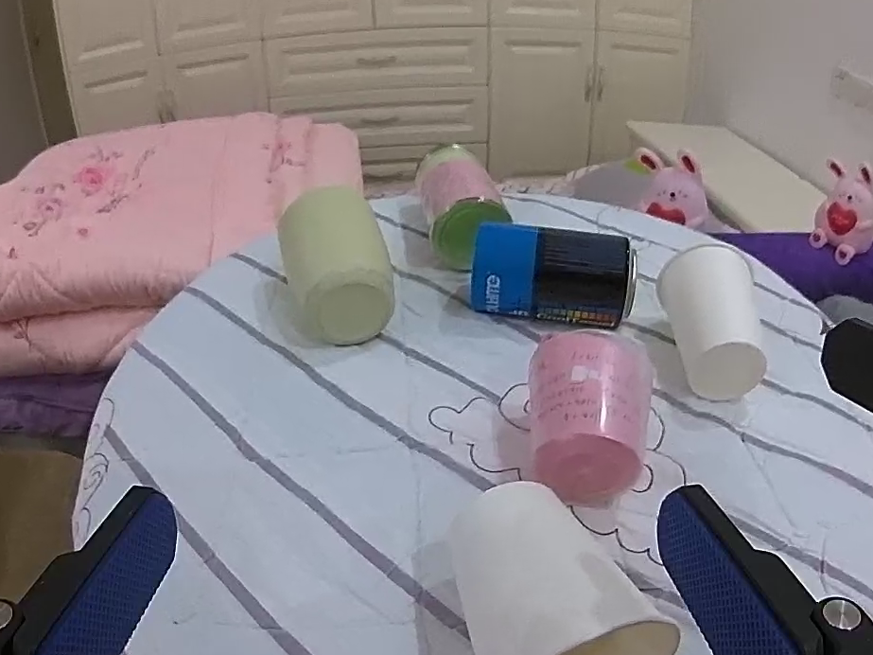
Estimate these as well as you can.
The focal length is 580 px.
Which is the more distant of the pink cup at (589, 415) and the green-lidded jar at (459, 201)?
the green-lidded jar
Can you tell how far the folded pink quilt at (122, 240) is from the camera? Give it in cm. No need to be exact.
88 centimeters
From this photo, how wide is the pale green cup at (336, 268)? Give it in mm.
72 millimeters
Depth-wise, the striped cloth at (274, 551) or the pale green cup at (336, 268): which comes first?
the striped cloth
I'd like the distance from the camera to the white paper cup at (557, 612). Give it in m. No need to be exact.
0.16 meters
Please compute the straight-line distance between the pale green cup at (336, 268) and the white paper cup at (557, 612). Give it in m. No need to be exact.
0.26 meters
